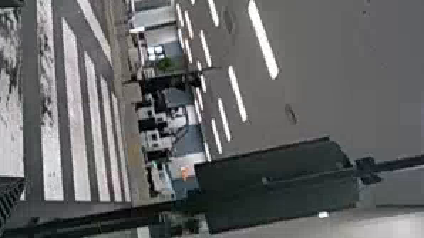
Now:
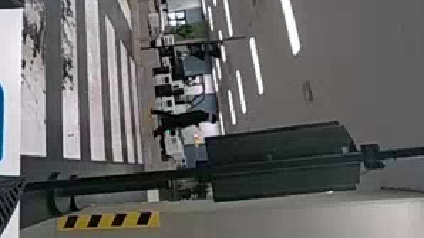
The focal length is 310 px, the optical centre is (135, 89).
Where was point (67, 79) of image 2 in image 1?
[46, 114]
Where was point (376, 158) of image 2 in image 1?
[373, 172]
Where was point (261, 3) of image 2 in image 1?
[235, 33]
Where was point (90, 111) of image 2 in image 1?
[72, 148]
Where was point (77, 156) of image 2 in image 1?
[60, 196]
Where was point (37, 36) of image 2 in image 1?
[13, 71]
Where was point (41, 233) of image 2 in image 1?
out of view
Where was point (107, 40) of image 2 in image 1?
[87, 75]
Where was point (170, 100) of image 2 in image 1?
[154, 133]
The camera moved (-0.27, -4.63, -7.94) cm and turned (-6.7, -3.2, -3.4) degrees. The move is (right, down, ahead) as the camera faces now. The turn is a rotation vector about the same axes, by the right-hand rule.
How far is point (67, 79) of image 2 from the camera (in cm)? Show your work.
Same point in image 1: (46, 114)
Lens distortion: small
With the camera's turn undone = (46, 114) rotated by (6.7, 3.2, 3.4) degrees = (64, 73)
Shift in y = 73 − 79 = -6 px, too small to triangulate
Depth by eye ≈ 291.3 cm
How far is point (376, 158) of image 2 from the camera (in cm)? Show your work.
Same point in image 1: (373, 172)
Lens distortion: small
With the camera's turn undone = (373, 172) rotated by (6.7, 3.2, 3.4) degrees = (390, 152)
Shift in x = 390 − 376 = 14 px
Pixels from centre = 390 − 135 = 255 px
Depth = (focal length × move right − pixels from centre × move ahead) / shift = (310 × (-0.27) − 255 × (-7.94)) / 14 = (-83.7 − (-2024.7)) / 14 = 1941 / 14 = 138.6 cm
